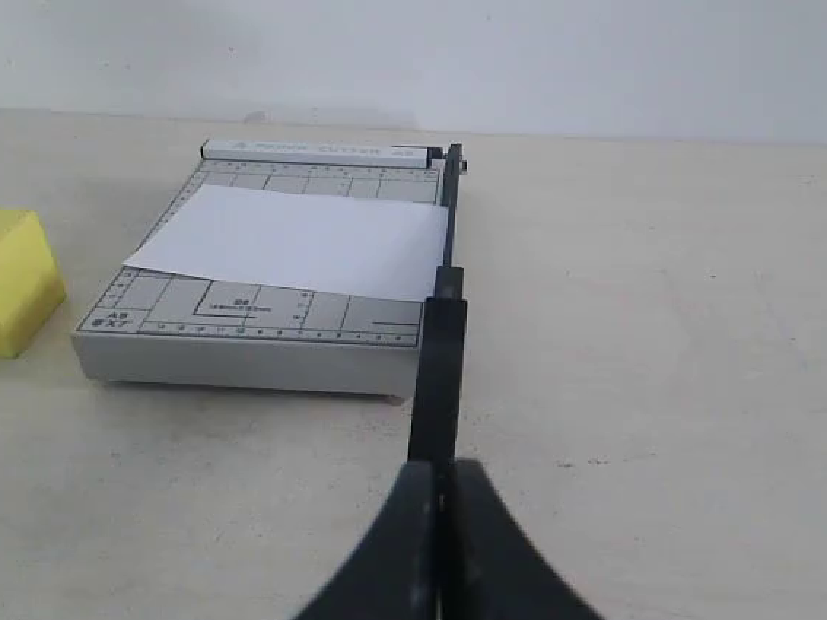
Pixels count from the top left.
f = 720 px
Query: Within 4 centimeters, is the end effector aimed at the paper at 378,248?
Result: No.
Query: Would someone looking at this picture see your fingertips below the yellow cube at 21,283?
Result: Yes.
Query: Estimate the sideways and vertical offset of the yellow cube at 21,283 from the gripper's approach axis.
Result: Go 23.2 centimeters to the left and 5.0 centimeters down.
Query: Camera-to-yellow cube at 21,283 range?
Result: 40.4 centimeters from the camera.
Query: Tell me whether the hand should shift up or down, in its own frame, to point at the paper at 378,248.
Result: For pointing at the paper at 378,248, the required vertical shift in the end effector's frame is down.
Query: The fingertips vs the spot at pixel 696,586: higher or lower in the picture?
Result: The fingertips are higher in the picture.
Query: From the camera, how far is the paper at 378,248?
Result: The paper at 378,248 sits about 43.2 centimeters away.
